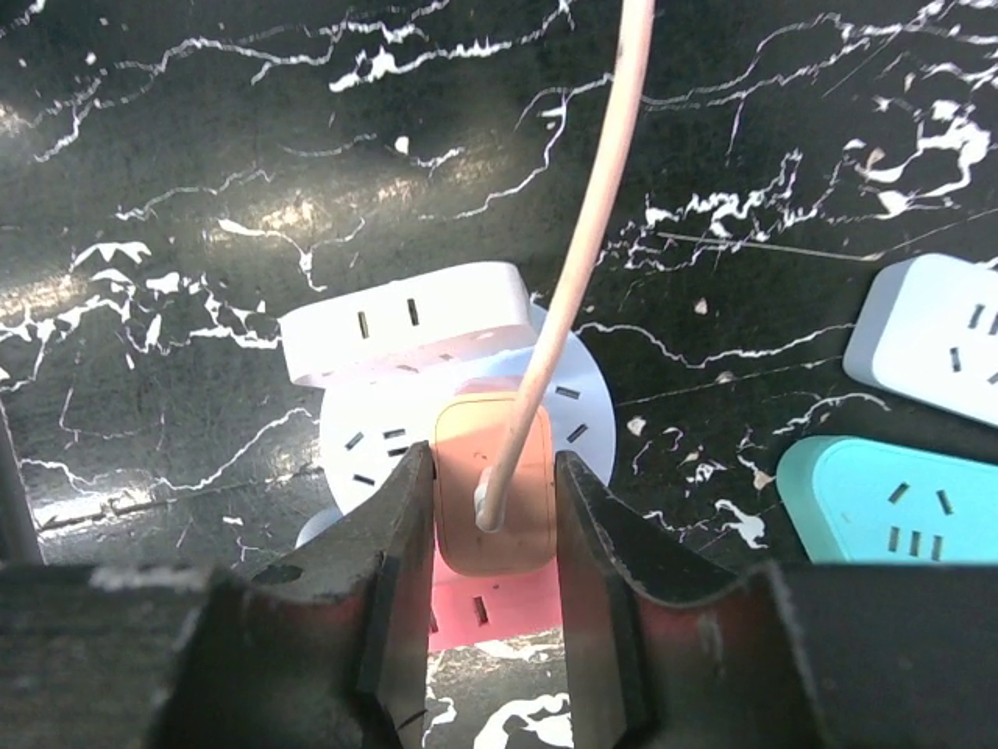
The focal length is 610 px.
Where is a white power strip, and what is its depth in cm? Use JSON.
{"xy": [462, 312], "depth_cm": 14.5}
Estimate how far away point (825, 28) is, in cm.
20.9
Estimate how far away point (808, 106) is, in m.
0.21
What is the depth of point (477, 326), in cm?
14.5
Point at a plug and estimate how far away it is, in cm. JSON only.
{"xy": [923, 344], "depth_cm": 18.7}
